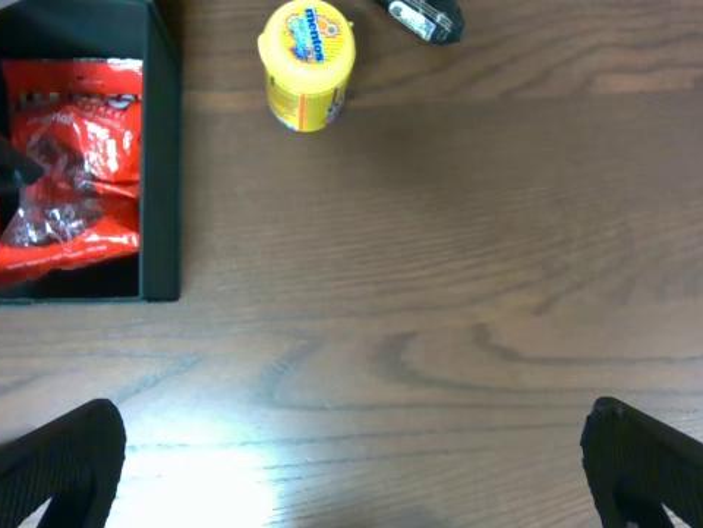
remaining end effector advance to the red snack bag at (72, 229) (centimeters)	19.6
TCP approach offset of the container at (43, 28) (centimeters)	25.0
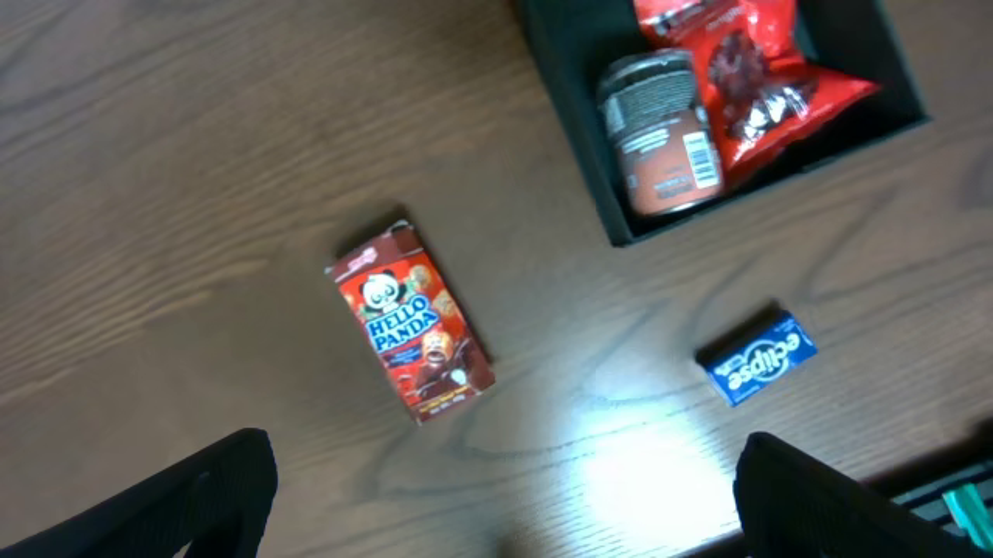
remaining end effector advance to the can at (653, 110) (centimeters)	27.5
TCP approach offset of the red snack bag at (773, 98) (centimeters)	29.0
